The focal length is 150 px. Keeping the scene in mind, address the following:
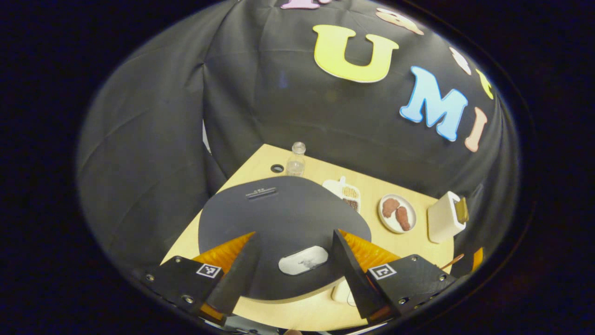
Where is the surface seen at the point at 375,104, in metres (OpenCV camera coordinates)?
(0.331, -0.326, 0.511)

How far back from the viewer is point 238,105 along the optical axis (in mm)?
668

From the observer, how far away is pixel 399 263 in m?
0.061

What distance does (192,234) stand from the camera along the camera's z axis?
0.362m

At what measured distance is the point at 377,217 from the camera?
527 mm

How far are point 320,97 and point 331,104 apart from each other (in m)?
0.063

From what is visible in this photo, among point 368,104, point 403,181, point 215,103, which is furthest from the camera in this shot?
point 403,181

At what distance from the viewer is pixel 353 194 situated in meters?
0.610

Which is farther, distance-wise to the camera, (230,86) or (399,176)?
(399,176)

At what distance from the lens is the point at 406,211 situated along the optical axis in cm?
54.2

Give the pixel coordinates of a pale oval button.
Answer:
[303, 259]

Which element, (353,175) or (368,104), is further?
(353,175)

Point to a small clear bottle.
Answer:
(295, 160)

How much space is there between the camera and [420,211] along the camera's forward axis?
1.829 feet

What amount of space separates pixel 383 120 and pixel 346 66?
0.312 metres

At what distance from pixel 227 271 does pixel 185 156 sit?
84.9cm

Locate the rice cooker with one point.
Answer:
(278, 218)

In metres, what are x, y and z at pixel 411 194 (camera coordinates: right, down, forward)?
(0.644, 0.148, 0.655)

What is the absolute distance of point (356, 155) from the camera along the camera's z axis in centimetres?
71.0

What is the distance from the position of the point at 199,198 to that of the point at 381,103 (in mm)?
1224
